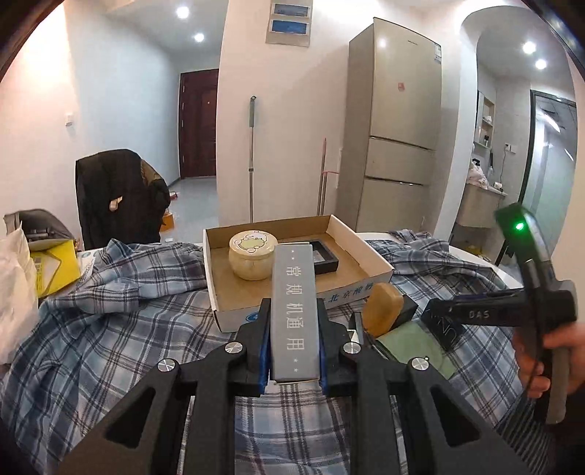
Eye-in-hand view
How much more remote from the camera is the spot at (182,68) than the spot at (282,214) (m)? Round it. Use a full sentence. The range offset of the spot at (182,68) beyond the spot at (282,214) is 1.0 m.
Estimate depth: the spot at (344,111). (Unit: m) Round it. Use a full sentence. The spot at (344,111) lies at roughly 1.4 m from the camera.
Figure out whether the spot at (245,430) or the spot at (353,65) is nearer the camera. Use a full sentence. Of the two, the spot at (353,65) and the spot at (245,430), the one nearest the camera is the spot at (245,430).
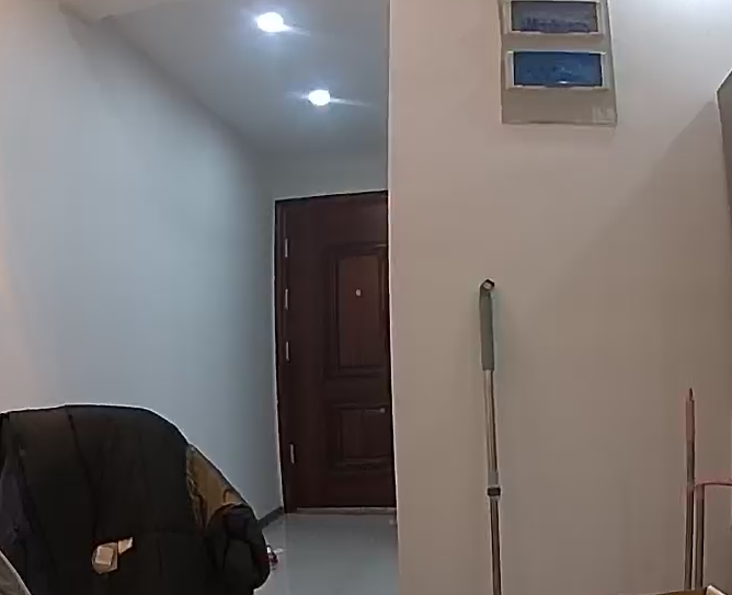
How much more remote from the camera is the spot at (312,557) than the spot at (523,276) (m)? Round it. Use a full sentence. The range offset of the spot at (312,557) beyond the spot at (523,276) is 1.6 m.
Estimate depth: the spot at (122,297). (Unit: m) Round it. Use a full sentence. The spot at (122,297) lies at roughly 2.8 m from the camera.
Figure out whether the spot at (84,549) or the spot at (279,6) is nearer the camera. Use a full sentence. Of the two, the spot at (279,6) and the spot at (84,549), the one nearest the camera is the spot at (84,549).
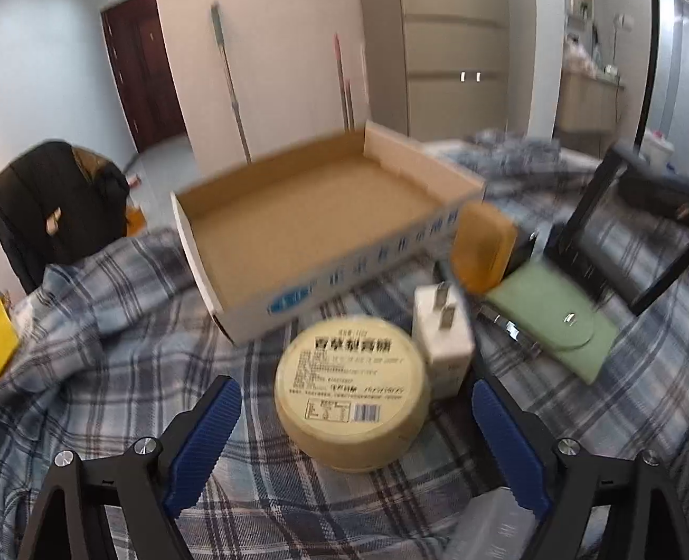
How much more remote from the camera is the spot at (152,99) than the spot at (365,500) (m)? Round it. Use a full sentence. The range offset of the spot at (152,99) beyond the spot at (365,500) is 2.9 m.
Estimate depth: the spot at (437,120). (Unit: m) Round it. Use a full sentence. The spot at (437,120) lies at roughly 1.2 m from the camera.
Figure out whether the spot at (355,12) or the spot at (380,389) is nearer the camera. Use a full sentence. Of the two, the spot at (380,389) and the spot at (355,12), the one nearest the camera is the spot at (380,389).
